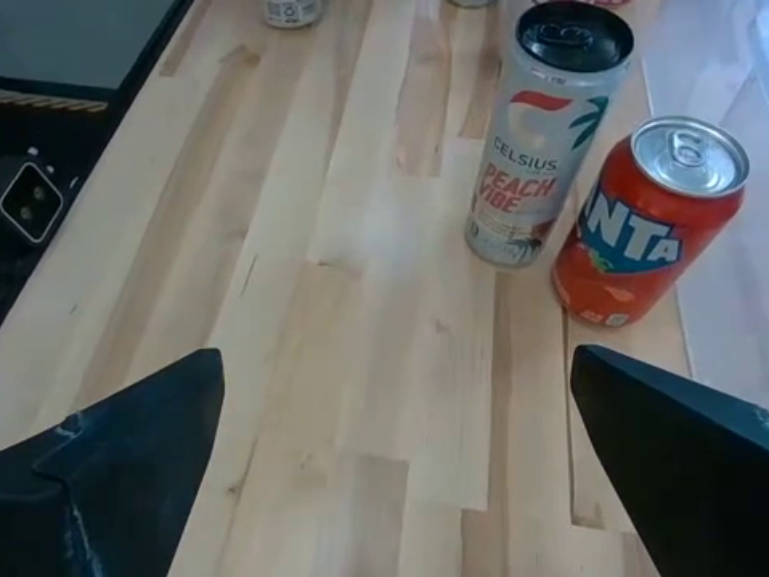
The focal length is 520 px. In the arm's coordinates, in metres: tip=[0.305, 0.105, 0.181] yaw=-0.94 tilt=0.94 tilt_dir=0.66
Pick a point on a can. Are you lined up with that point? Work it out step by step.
Can: pixel (665, 198)
Spot straight below the gripper: (397, 527)
Gap right in the image ≈ 0.126 m
Gap up in the image ≈ 0.120 m
Image right, in the arm's axes = (cos(yaw), sin(yaw)) = (cos(-0.94), sin(-0.94)) = (0.590, -0.808)
Image up, in the arm's axes = (-sin(yaw), cos(yaw)) = (0.808, 0.590)
Move = gap right × image right + gap up × image up = 0.126 × (0.590, -0.808) + 0.120 × (0.808, 0.590) = (0.171, -0.031) m
New position = tip + move = (0.305, 0.105) + (0.171, -0.031) = (0.476, 0.074) m
Distance to move = √(0.171² + (-0.031)²) = 0.174 m
Lined up (within 0.02 m)? 0.174 ≥ 0.02, so no
